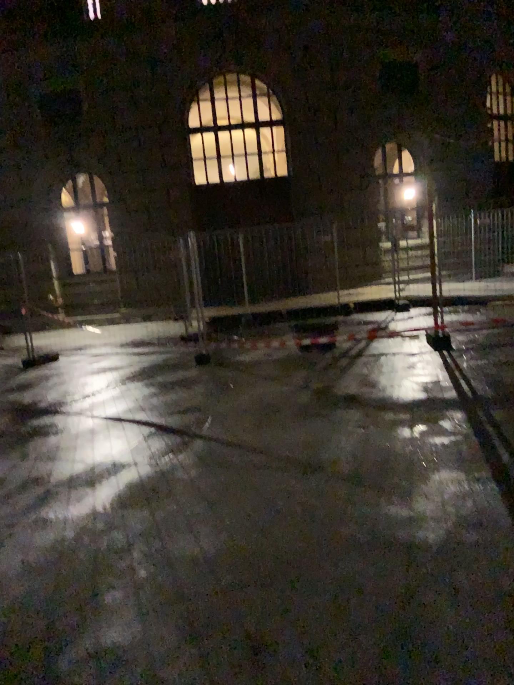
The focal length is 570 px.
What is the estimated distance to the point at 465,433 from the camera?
4.44 meters

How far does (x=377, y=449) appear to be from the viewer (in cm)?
427

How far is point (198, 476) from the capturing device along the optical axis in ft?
13.1

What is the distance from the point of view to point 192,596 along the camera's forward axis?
251 cm

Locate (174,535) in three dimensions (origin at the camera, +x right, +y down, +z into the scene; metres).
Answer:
(-0.45, 1.10, 3.13)

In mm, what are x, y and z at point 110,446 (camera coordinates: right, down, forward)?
(-1236, 948, 4832)

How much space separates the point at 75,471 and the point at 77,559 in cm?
144

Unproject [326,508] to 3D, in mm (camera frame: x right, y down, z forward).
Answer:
(411, 1007, 3314)

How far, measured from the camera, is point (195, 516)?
11.0 ft

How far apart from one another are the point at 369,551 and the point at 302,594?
473 millimetres

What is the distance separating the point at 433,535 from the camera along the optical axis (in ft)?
9.39

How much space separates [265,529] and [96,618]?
101cm

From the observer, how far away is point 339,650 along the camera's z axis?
6.81 feet

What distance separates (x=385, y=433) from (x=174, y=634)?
2786 millimetres

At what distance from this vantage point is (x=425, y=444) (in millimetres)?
4301

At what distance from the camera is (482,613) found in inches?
87.7
